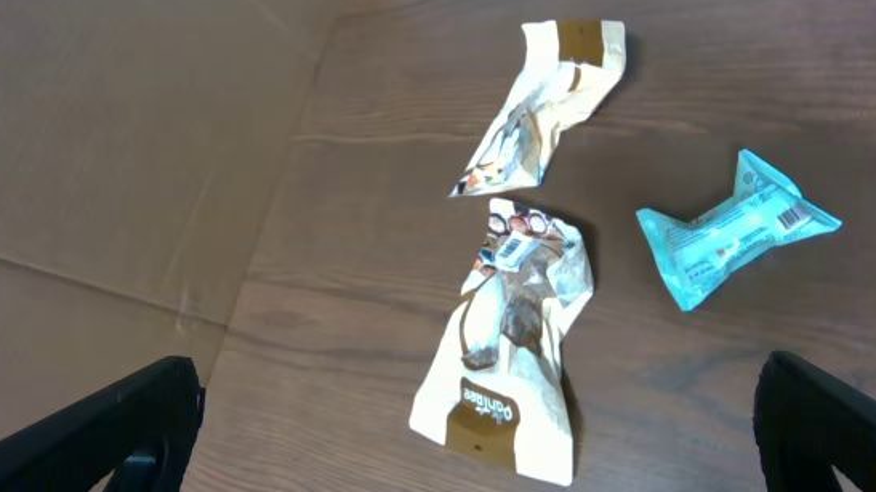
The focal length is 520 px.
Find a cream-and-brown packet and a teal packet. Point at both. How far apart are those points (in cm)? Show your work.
Cream-and-brown packet: at (490, 404), depth ≈ 42.1 cm
Teal packet: at (703, 249), depth ≈ 39.1 cm
Difference across the image ≈ 20.4 cm
Depth difference = 42.1 - 39.1 = 3.0 cm
Distance = sqrt(difference across the image^2 + depth difference^2) = sqrt(20.4^2 + 3.0^2) = 20.6 cm
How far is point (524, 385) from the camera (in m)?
0.399
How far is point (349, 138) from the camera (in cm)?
66.3
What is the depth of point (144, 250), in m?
0.538
